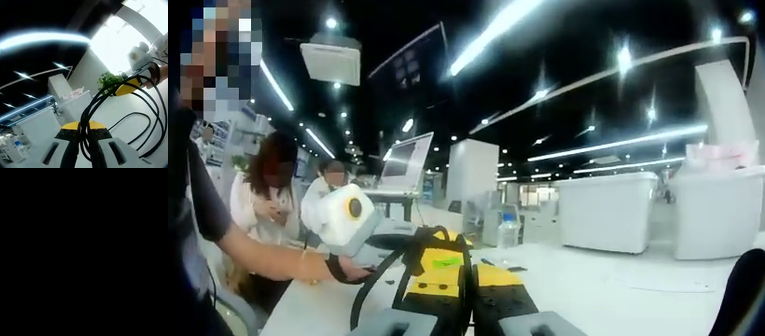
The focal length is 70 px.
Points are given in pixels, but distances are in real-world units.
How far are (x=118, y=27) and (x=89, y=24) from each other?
1007 millimetres

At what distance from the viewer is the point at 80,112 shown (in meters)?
0.71

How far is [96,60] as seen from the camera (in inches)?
109.27

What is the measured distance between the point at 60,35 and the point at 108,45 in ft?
5.29

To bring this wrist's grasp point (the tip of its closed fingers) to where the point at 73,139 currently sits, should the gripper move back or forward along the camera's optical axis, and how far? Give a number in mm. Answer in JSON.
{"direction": "back", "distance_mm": 65}

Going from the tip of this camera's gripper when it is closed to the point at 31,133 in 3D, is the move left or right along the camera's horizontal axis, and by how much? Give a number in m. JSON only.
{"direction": "left", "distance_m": 0.452}

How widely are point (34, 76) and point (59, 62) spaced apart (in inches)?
49.05

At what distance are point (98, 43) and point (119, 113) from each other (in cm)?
274.7

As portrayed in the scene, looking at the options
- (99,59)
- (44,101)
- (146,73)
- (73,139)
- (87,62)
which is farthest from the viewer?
(44,101)

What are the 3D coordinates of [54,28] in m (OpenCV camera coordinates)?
(-0.848, -1.569, 1.537)

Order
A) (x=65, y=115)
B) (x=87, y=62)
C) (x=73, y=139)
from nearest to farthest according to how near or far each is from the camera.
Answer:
(x=73, y=139) < (x=65, y=115) < (x=87, y=62)

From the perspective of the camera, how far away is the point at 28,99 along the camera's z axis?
10.979 ft

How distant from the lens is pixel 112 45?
213.0 centimetres

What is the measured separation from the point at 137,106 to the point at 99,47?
2716mm

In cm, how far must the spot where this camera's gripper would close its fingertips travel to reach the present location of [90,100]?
75.4

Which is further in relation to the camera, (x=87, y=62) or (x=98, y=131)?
(x=87, y=62)

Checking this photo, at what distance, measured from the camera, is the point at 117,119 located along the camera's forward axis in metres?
0.28

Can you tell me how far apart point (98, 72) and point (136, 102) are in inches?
105.05

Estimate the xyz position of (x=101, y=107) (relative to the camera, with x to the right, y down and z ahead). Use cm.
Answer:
(18.5, 24.3, 73.3)

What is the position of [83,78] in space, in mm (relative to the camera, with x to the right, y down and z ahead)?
(-42, -279, 3575)

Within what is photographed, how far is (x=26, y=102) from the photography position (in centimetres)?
341.2

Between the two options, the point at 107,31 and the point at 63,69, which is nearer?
the point at 107,31

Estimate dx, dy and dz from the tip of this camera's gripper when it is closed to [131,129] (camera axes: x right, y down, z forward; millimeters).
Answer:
(142, 80, 32)

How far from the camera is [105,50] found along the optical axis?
2.38m

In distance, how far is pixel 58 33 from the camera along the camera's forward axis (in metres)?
1.64

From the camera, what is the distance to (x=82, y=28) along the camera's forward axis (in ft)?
6.55
